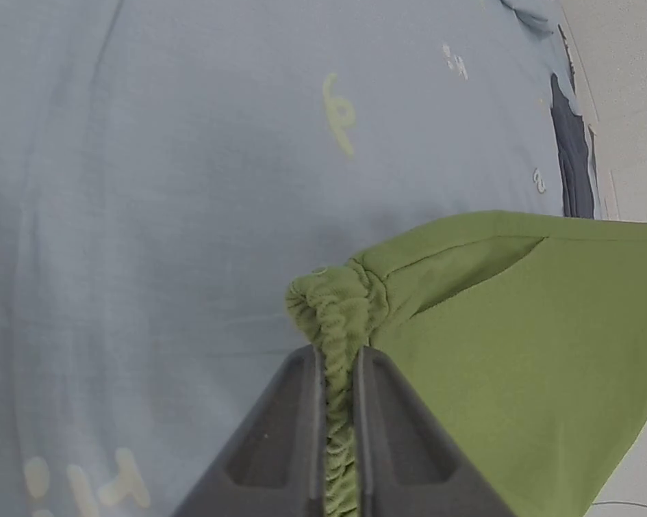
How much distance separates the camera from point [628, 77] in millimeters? Roughly 672 millimeters from the viewpoint.
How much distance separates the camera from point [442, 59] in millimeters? Roughly 296 millimeters from the viewpoint.
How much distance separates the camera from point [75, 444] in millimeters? Roughly 115 millimeters from the viewpoint.
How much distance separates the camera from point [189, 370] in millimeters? Roughly 146 millimeters from the viewpoint.
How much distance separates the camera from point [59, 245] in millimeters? Roughly 115 millimeters from the viewpoint.
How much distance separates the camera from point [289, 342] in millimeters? Roughly 178 millimeters from the viewpoint.
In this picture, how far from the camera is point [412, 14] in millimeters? 270 millimeters.
